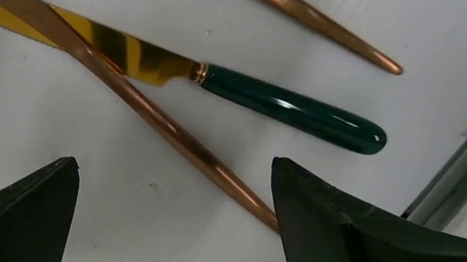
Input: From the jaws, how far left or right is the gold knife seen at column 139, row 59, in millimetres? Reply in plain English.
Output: For the fingers to line up with the gold knife seen at column 139, row 59, the hand should shift 12 mm left.
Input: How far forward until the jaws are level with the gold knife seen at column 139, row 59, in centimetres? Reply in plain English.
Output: In the gripper's forward direction, the gap from the tips to the gold knife seen at column 139, row 59 measures 3 cm.
